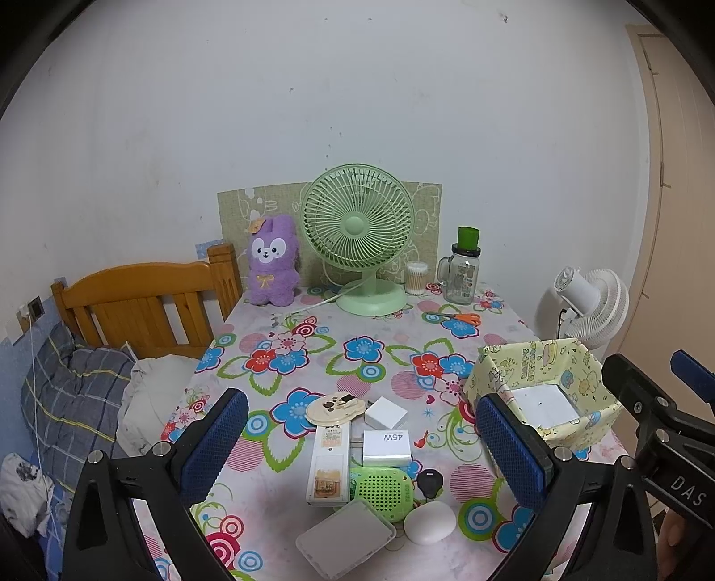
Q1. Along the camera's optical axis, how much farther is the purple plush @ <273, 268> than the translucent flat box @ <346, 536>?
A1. 426mm.

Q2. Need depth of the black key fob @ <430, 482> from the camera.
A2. 267mm.

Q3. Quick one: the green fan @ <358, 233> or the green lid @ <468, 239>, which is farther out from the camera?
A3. The green lid.

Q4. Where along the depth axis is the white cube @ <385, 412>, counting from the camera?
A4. 343mm.

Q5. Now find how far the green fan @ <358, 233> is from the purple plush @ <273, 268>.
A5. 247mm.

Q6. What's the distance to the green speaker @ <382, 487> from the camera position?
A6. 263mm.

